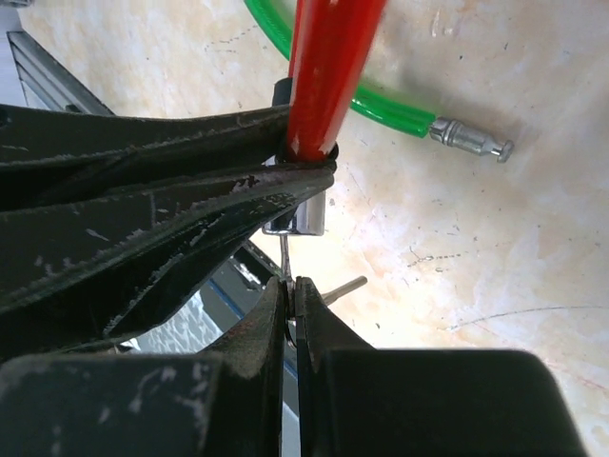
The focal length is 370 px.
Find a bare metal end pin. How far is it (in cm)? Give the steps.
Pixel: (471, 140)
Edge pixels: (431, 126), (511, 152)
Span in pixels = sqrt((511 - 431)^2 + (152 - 126)^2) = 84 px
Physical span ≈ 3.3 cm
Depth = focal length * physical span / span in pixels = 370 * 3.3 / 84 = 14.5 cm
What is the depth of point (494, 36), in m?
0.138
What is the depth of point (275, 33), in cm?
19.3
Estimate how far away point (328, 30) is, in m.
0.060
